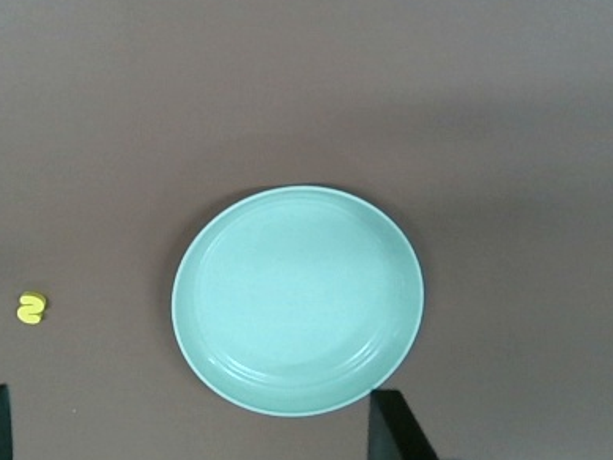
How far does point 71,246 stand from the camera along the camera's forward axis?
46.8 cm

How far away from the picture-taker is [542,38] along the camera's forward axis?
1.539ft

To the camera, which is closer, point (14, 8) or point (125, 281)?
point (14, 8)

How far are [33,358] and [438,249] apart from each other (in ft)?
1.137

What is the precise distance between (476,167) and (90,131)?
301 millimetres

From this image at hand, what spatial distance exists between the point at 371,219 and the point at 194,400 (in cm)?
21.8

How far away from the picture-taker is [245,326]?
1.658 ft

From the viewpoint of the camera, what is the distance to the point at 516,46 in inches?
18.43

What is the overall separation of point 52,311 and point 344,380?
0.813ft

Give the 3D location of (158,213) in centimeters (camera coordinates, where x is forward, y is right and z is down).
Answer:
(46.9, -11.6, -1.3)

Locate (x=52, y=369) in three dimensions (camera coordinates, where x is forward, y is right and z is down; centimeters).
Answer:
(50.1, -21.3, 11.8)

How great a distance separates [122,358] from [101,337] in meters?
0.025

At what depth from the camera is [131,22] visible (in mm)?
419

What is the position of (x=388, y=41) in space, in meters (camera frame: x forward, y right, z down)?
(0.452, 0.060, -0.140)

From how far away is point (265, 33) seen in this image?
0.437 meters

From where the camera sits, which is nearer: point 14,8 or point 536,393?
point 14,8

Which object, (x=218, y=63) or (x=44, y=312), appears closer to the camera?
(x=218, y=63)

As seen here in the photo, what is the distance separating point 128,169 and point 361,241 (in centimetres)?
19.2

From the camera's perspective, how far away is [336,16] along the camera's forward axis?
0.440 m

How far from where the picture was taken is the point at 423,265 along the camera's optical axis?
0.517 metres

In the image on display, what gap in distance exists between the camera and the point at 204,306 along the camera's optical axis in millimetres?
490

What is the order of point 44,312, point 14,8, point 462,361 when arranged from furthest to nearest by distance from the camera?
point 462,361, point 44,312, point 14,8

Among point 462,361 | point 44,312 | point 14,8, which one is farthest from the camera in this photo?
point 462,361
